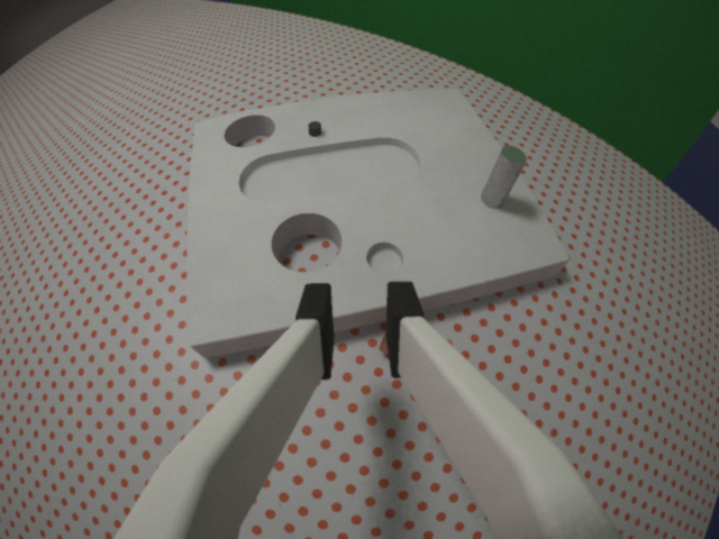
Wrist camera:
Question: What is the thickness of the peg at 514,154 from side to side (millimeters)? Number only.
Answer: 14

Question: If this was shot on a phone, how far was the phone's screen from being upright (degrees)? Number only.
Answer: 61

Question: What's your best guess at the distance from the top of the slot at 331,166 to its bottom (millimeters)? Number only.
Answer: 6

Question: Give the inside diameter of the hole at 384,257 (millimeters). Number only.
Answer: 17

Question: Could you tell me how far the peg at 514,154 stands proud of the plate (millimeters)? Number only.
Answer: 35

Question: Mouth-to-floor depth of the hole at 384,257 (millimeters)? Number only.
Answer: 5

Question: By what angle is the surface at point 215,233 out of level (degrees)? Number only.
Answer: 0

